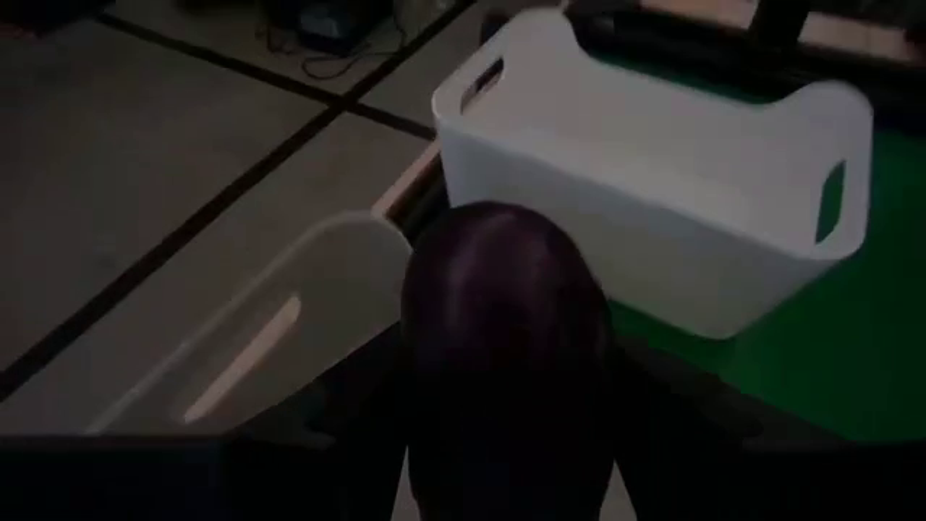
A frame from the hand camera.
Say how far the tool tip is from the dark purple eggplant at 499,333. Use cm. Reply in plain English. Approximately 3.1 centimetres.
